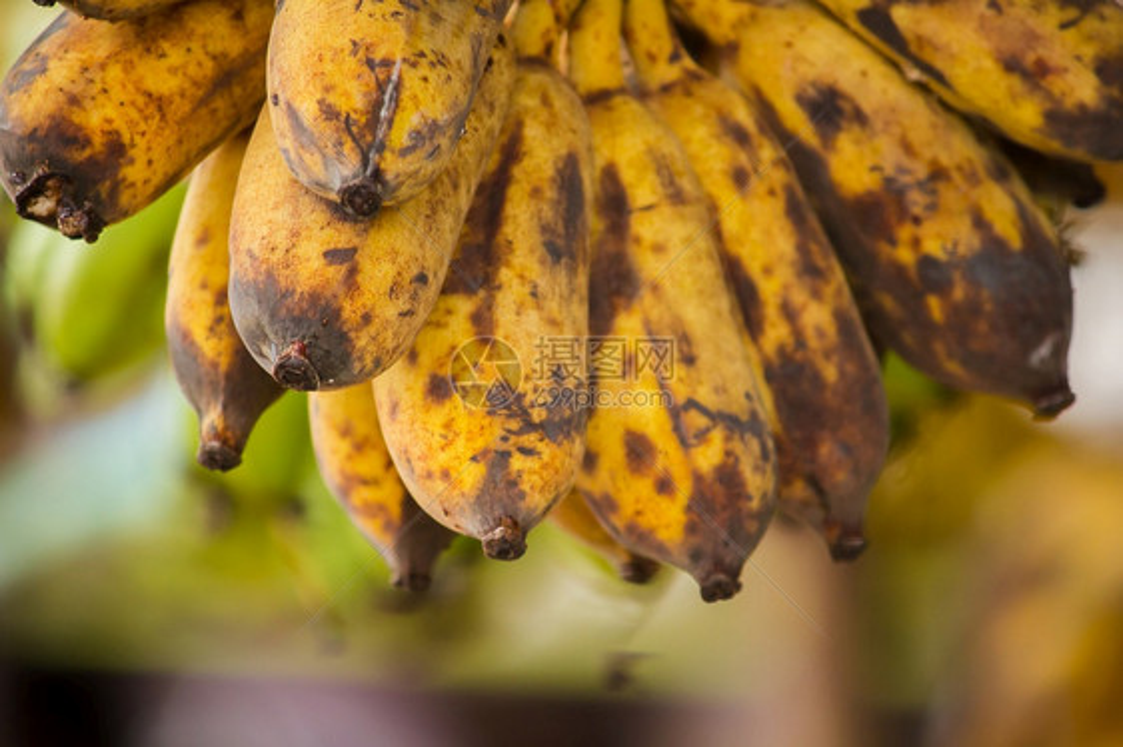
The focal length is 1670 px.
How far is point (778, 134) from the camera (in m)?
0.48
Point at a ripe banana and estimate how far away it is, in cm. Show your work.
Position in the image: (342, 258)
Endpoints: (250, 350), (510, 86)
Apparent size = √((510 − 250)² + (350 − 86)²) = 371 px
True size ≈ 8.5 cm
Depth = focal length × true size ÷ apparent size = 1670 × 8.5 ÷ 371 = 38.3 cm
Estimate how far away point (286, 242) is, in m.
0.38
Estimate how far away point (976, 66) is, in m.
0.46
